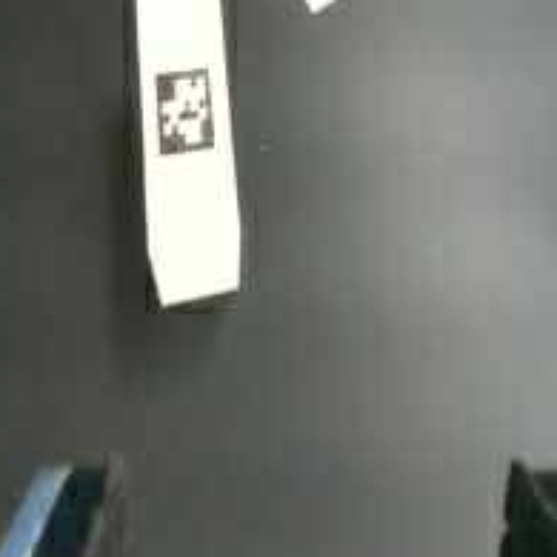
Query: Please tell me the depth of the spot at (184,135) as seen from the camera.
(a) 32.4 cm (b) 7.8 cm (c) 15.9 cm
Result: c
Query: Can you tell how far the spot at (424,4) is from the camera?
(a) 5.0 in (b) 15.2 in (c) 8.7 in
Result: c
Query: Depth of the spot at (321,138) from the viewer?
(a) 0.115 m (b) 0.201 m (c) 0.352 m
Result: b
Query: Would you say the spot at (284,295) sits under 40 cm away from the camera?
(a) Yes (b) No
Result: a
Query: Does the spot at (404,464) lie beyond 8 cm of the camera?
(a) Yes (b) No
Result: a
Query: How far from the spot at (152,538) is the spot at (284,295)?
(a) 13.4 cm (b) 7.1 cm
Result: b
